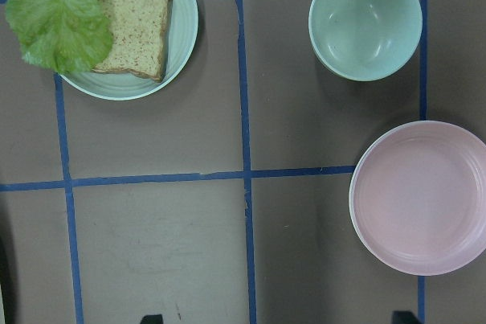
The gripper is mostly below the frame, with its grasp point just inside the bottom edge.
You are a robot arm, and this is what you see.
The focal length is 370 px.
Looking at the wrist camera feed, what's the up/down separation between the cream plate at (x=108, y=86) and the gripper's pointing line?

5.9 inches up

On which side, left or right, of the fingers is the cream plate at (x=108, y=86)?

left

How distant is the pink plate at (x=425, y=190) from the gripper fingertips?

about 16.5 inches

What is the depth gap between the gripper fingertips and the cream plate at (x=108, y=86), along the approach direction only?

about 13.2 inches

